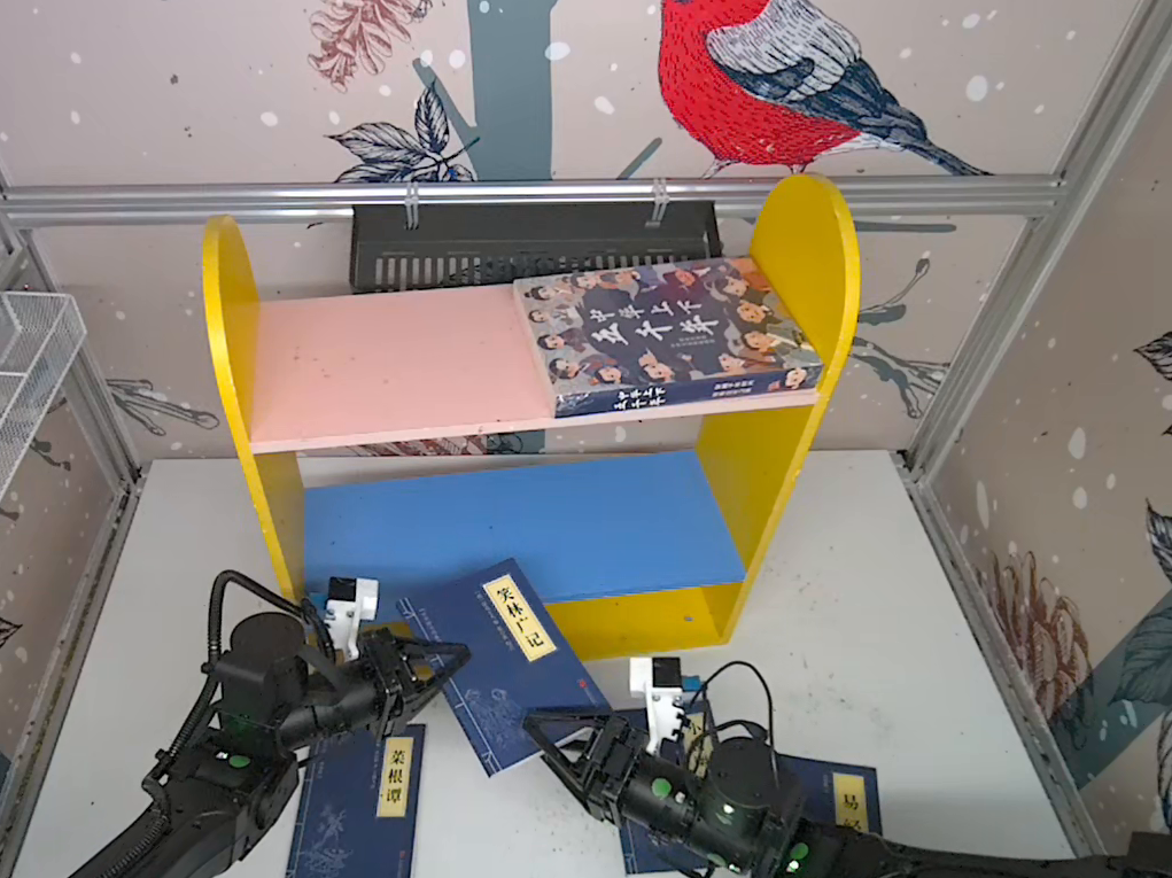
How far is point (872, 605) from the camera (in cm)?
108.0
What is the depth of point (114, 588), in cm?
109.9
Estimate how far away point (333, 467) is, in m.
1.23
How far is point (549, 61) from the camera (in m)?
0.86
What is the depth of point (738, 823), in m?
0.60
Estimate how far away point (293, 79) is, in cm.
87.3
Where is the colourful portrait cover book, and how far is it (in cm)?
(683, 333), 73.4 cm
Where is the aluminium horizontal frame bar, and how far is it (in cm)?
(30, 202), 91.9 cm
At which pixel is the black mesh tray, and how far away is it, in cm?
(448, 247), 96.2 cm
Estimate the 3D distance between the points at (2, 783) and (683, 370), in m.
0.88
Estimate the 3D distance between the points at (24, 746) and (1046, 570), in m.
1.25
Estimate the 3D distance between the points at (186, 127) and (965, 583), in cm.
113.6
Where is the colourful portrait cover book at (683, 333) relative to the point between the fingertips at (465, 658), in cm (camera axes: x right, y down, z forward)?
19.3, -29.2, -4.0
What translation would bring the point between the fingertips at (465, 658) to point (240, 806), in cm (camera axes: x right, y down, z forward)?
-15.7, 7.9, -17.9
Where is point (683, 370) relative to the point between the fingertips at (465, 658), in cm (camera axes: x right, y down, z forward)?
18.5, -25.3, -7.2
